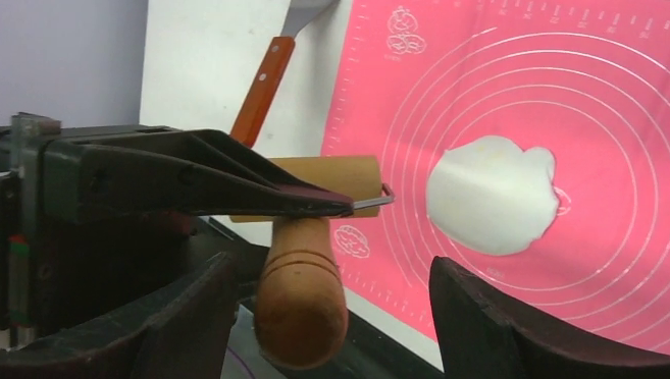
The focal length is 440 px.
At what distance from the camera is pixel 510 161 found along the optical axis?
33.8cm

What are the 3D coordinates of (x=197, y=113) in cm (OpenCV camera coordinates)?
(-18.1, -10.0, 58.9)

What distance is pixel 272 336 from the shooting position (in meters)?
0.12

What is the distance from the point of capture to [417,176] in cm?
39.2

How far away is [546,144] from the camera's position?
12.69 inches

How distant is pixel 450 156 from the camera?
1.208 ft

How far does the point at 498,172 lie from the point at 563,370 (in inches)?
11.94

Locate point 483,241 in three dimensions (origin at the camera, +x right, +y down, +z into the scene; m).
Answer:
(0.121, 0.043, 0.357)

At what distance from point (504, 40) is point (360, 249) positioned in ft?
0.74

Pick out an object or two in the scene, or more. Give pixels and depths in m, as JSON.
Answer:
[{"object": "orange handle", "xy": [263, 80], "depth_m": 0.405}]

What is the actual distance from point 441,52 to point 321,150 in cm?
15.5

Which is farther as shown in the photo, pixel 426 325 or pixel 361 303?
pixel 361 303

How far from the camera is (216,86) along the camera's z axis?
0.56 metres

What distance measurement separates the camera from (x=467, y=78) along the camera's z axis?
1.164 ft

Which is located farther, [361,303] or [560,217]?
[361,303]

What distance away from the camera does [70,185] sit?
12.6cm

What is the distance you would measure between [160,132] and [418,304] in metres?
0.30

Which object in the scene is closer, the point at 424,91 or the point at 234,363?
the point at 424,91
